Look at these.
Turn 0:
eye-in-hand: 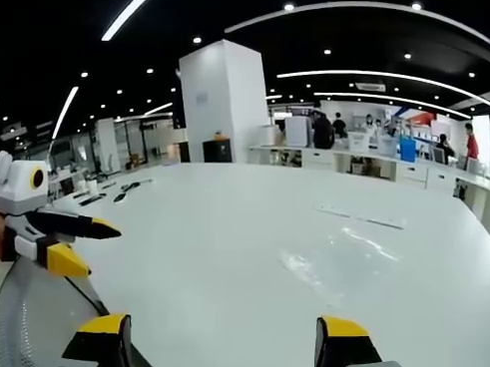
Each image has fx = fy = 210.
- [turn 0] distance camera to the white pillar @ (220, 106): 305.0 cm
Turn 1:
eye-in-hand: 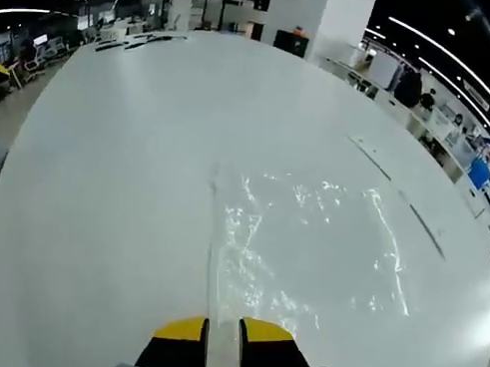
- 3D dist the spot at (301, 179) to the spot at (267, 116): 14.4 cm
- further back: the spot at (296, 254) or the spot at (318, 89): the spot at (318, 89)
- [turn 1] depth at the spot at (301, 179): 23.5 cm
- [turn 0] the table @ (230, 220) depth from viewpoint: 56.8 cm
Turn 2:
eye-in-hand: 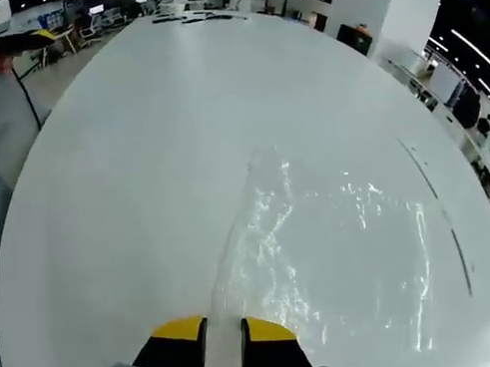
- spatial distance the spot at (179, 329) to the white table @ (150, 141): 17.4 cm
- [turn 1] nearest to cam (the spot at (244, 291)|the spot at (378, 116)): the spot at (244, 291)
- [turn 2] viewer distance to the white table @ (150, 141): 19.4 cm
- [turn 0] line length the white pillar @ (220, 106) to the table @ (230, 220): 281.4 cm
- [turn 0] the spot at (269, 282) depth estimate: 31.9 cm
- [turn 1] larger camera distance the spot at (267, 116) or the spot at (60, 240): the spot at (267, 116)
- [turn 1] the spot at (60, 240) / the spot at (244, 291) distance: 15.7 cm
